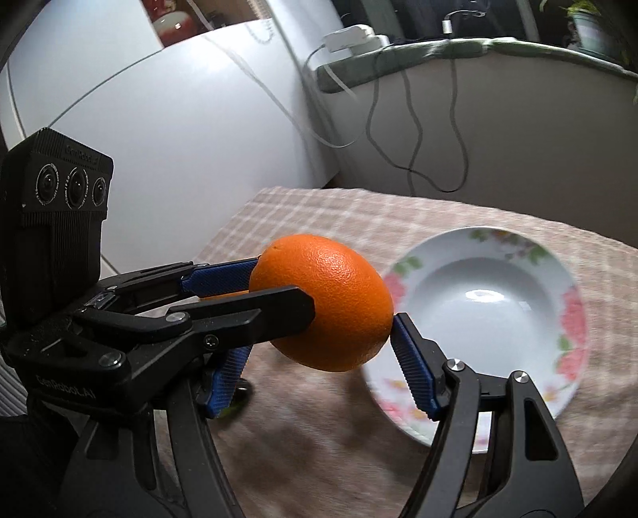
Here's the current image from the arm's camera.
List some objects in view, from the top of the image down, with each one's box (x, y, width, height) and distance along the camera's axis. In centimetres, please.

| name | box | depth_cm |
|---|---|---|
| white cable | [187, 0, 178, 149] | 39.5 |
| white floral plate | [363, 227, 225, 226] | 16.2 |

